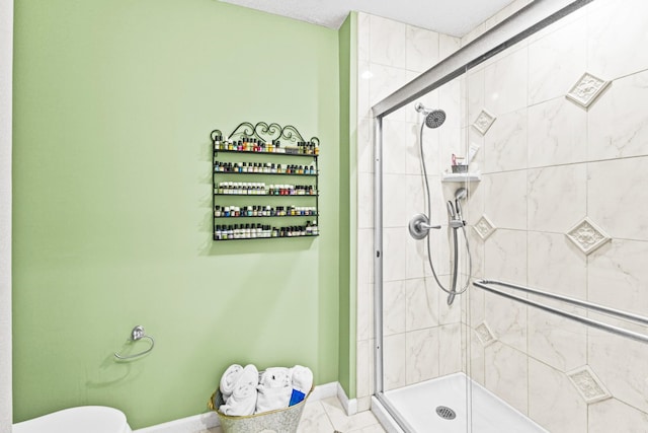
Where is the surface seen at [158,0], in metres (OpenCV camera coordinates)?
(-0.85, -1.11, 1.53)

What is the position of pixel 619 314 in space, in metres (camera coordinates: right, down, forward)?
(0.87, 0.29, 0.88)

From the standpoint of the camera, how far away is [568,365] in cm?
97

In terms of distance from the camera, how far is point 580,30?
88cm

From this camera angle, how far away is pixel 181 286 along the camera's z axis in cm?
158

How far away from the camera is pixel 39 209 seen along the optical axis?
4.45 feet

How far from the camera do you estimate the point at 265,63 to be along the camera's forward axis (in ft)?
5.64

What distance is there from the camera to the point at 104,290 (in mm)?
1456

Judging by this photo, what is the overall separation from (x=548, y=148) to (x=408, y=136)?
68cm

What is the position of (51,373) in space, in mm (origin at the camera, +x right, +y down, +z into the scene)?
(-1270, 730, 1383)

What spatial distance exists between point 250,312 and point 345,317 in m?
0.56

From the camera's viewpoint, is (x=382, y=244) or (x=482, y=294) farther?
(x=382, y=244)

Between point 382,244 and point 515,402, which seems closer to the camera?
point 515,402

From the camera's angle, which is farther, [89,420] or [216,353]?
[216,353]

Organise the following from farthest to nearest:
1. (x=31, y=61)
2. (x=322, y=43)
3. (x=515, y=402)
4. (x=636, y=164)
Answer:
(x=322, y=43), (x=31, y=61), (x=515, y=402), (x=636, y=164)

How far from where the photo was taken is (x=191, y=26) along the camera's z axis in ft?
5.20

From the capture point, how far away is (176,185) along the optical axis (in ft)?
5.12

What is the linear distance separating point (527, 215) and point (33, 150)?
2076mm

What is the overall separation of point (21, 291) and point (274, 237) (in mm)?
1163

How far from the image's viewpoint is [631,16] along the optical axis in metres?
0.81

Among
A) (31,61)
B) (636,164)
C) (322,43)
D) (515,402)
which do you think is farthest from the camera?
(322,43)

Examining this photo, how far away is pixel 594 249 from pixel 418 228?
0.72 meters

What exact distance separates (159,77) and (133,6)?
0.35 metres
